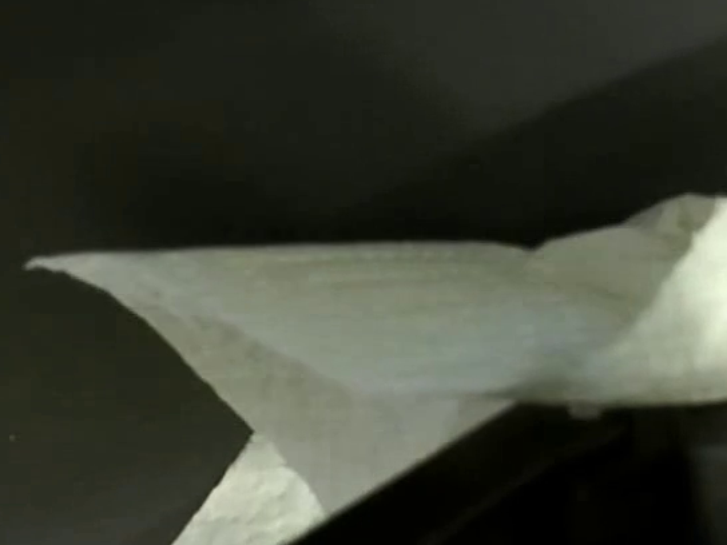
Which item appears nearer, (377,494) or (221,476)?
(377,494)

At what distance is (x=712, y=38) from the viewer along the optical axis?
0.132 meters

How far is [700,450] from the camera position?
0.100 metres

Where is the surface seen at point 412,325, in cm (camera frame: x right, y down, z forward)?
(0.7, 0.8, 14.5)

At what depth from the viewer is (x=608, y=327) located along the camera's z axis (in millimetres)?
137

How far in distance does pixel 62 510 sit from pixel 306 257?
94mm

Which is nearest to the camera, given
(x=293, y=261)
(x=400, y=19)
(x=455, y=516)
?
(x=455, y=516)

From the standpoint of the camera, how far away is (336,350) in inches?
5.81

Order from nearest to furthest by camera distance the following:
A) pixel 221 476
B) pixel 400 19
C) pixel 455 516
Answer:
pixel 455 516
pixel 400 19
pixel 221 476

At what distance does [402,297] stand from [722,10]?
6.2cm

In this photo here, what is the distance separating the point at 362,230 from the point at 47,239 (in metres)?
0.049

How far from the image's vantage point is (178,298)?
0.506 ft

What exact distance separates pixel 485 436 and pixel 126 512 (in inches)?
4.84

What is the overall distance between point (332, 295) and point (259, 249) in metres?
0.015

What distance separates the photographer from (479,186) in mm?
152

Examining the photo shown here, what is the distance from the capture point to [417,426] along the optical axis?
0.142m

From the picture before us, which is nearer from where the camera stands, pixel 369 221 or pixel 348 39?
pixel 348 39

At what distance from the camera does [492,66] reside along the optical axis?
0.452 feet

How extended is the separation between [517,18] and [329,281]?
4.9cm

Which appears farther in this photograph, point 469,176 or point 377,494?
point 469,176

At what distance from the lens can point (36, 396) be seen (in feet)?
0.629

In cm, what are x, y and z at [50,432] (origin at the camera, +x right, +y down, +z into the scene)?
(-5.7, 2.9, 19.8)

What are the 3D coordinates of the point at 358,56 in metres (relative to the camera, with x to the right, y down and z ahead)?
(0.000, -0.030, 0.138)
